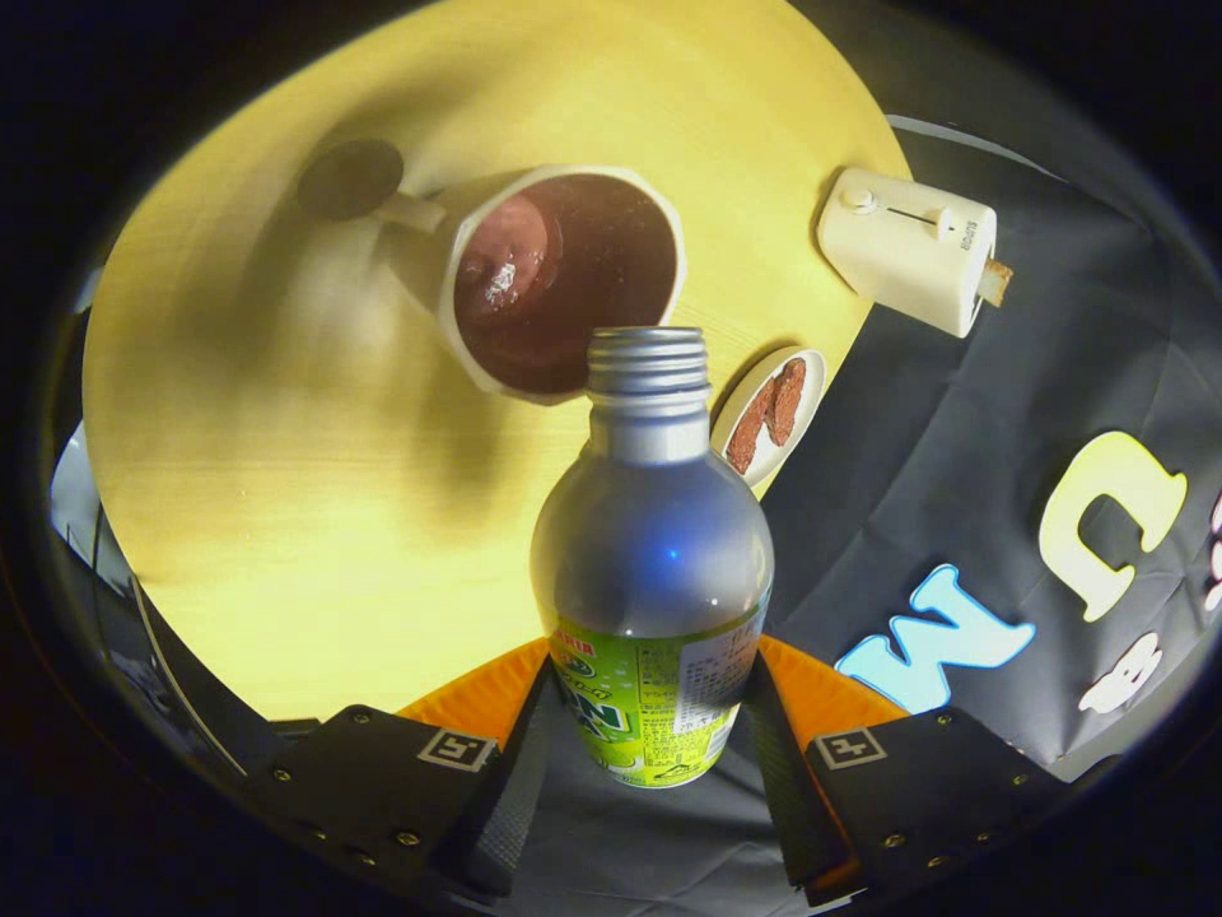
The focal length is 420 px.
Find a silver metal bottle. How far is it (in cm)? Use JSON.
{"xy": [652, 549], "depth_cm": 8.4}
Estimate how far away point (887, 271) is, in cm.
31.5
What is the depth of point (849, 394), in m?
0.671
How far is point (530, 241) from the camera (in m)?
0.172
